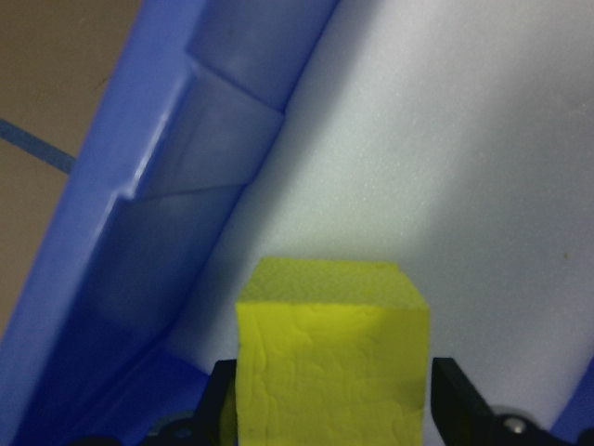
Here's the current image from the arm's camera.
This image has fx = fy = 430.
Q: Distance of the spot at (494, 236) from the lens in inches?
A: Along the camera's viewing axis, the spot at (494, 236) is 7.1 in out.
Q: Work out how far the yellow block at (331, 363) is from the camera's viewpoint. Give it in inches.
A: The yellow block at (331, 363) appears at a camera distance of 5.0 in.
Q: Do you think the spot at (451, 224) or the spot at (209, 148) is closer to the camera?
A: Of the spot at (451, 224) and the spot at (209, 148), the lower depth value goes to the spot at (209, 148).
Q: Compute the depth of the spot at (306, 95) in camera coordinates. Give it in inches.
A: The camera sees the spot at (306, 95) at a depth of 7.1 in.
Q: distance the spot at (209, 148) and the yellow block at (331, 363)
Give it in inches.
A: The real-world distance between the spot at (209, 148) and the yellow block at (331, 363) is approximately 2.8 in.
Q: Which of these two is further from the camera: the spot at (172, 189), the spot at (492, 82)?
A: Of the spot at (172, 189) and the spot at (492, 82), the one sitting further away is the spot at (492, 82).
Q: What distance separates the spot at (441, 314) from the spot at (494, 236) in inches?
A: The actual distance between the spot at (441, 314) and the spot at (494, 236) is close to 1.6 in.
